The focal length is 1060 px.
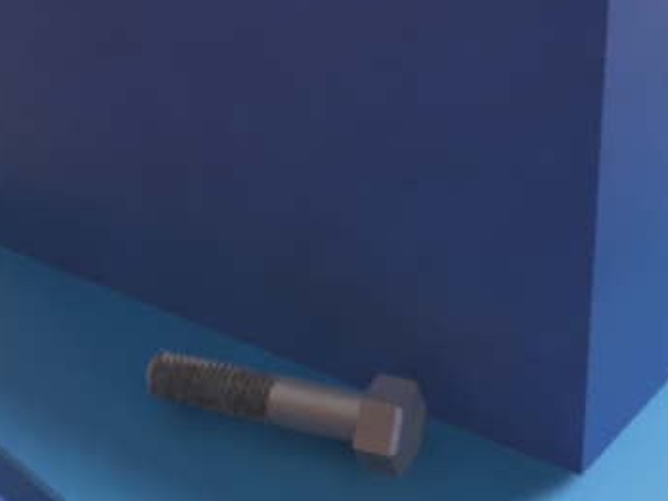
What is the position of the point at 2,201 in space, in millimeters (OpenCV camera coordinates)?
(-185, -27, 582)

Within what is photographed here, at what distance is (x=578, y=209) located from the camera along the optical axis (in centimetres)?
35.1

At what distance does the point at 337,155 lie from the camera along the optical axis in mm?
410

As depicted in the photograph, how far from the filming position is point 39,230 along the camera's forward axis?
1.865 ft

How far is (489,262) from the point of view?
383 mm

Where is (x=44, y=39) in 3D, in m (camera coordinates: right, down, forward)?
(-0.139, -0.102, 0.502)

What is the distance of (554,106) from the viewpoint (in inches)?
13.49

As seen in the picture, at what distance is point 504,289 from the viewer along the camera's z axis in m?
0.383

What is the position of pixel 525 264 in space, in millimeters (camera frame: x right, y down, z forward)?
(67, 5, 373)

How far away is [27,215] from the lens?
1.870ft

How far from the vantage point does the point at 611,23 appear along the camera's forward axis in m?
0.323

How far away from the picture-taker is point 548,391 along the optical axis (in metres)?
0.388
